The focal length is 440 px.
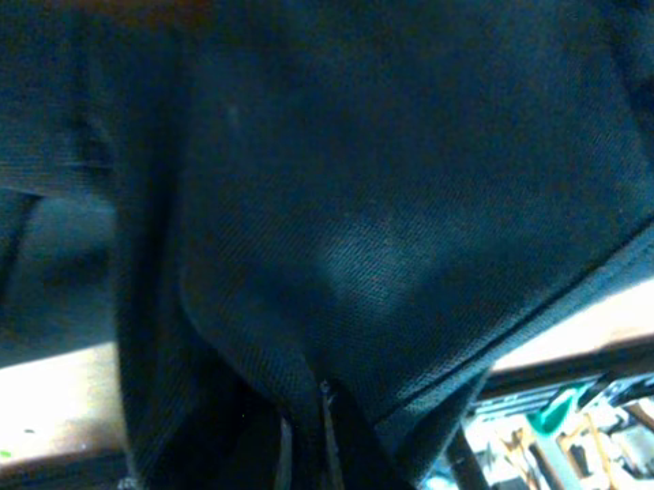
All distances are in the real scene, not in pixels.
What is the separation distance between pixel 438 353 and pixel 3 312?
144 mm

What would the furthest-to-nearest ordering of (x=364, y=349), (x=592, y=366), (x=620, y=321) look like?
(x=592, y=366), (x=620, y=321), (x=364, y=349)

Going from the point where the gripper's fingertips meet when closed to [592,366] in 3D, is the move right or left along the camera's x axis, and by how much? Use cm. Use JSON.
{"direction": "right", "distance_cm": 24.7}

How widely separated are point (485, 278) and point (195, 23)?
0.105 meters

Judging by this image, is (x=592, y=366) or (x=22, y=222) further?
(x=592, y=366)

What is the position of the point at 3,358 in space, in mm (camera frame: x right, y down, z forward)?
(-112, 39, 146)

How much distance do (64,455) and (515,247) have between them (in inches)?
12.92

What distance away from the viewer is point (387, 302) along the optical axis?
4.53 inches

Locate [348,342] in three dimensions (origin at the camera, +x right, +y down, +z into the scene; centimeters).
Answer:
(0.5, 2.4, 11.0)

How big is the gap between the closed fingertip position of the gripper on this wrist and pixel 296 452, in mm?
13

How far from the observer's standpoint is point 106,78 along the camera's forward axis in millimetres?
113

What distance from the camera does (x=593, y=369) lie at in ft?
1.343

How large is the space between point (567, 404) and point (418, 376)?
375 mm

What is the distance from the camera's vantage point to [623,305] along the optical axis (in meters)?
0.358

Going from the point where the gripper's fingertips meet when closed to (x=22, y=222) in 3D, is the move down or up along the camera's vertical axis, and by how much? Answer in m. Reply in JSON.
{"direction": "up", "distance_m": 0.041}

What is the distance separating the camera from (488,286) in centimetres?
12.7

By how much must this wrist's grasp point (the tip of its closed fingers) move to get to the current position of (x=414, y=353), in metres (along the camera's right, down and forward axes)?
(0.028, -0.005, 0.023)

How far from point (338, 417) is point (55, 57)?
11.2 centimetres

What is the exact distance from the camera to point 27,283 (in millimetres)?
149

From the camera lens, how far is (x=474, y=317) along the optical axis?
0.410 ft

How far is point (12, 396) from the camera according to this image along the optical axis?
0.237 m

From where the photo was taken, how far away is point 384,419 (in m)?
0.115

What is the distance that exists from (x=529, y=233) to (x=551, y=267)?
1.3 centimetres

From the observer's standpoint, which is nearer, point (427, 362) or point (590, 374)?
point (427, 362)

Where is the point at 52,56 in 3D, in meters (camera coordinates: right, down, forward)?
(-0.071, -0.049, 0.111)

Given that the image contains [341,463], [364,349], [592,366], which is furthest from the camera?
[592,366]

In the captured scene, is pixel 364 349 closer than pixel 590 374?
Yes
